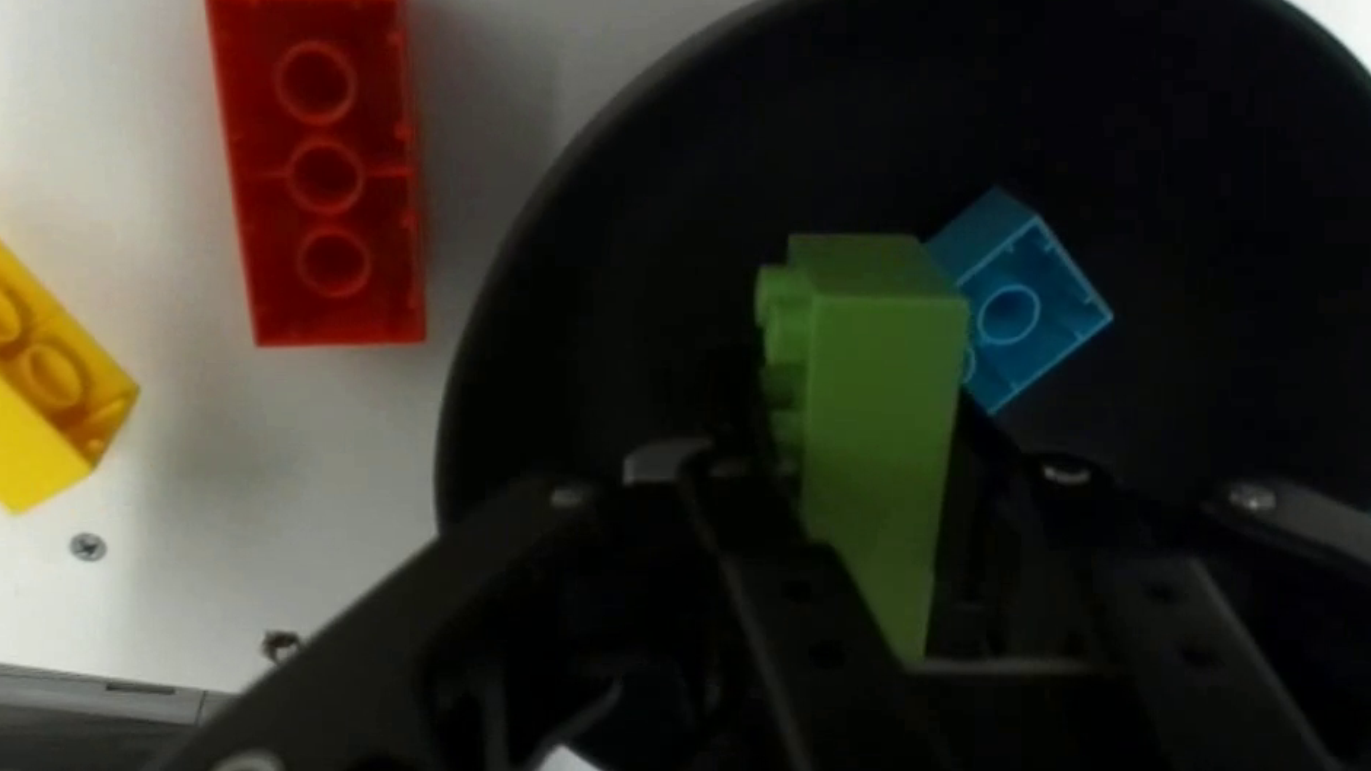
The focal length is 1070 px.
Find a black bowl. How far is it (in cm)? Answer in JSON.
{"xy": [1081, 70], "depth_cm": 19.1}
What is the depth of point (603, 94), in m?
0.207
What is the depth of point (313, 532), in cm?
24.8
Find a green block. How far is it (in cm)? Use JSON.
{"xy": [861, 311], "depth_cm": 14.5}
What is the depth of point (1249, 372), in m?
0.212
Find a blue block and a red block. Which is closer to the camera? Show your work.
Blue block: at (1036, 308), depth ~ 21.2 cm
Red block: at (311, 60), depth ~ 18.0 cm
Depths: 18.0 < 21.2
Answer: red block
